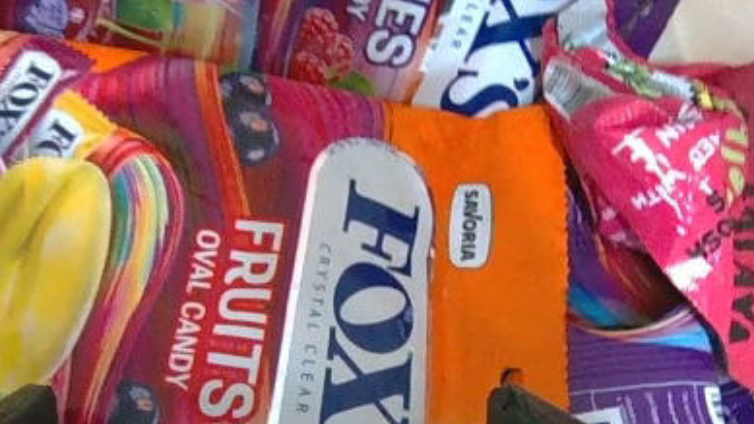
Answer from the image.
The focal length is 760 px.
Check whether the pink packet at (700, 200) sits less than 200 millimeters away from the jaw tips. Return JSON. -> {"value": true}
